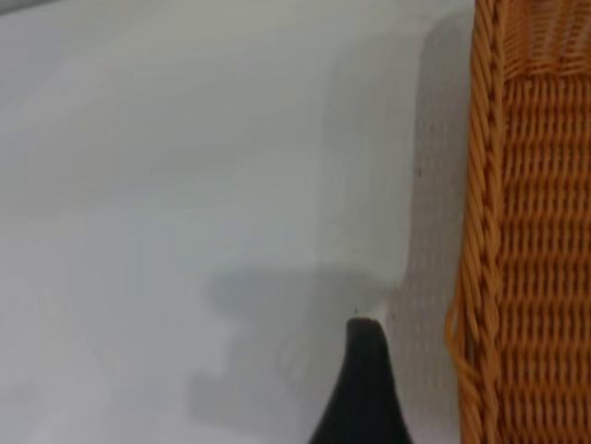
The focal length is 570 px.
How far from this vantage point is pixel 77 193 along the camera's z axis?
1.195 ft

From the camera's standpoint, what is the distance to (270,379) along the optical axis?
0.333m

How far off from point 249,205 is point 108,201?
3.51 inches

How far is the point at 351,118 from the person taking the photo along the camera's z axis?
37.3cm

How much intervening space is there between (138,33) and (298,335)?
8.95 inches

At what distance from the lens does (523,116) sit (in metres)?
0.328

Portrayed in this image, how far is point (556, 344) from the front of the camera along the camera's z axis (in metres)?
0.302

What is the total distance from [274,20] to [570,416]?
30.1 centimetres

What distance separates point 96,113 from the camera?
0.375m

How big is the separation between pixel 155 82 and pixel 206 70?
0.034 metres

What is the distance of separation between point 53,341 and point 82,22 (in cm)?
21.1

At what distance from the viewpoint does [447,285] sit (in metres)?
0.342

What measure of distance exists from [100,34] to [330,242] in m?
0.208

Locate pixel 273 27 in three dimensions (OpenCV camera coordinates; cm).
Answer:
(-1.5, -13.3, 39.0)

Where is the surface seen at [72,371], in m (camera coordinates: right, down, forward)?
(-0.132, 0.088, 0.339)

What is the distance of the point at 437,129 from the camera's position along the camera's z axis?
365mm

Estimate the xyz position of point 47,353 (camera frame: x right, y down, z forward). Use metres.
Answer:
(-0.147, 0.079, 0.342)

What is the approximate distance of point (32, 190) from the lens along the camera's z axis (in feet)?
1.197
